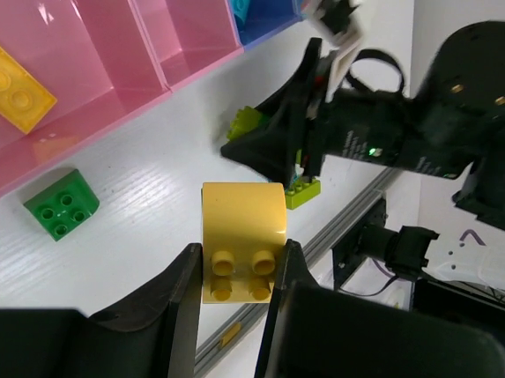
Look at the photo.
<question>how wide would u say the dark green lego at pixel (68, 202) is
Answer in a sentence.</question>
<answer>I'd estimate 0.046m.</answer>
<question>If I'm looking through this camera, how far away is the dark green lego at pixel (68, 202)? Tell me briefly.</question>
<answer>0.256m, roughly.</answer>
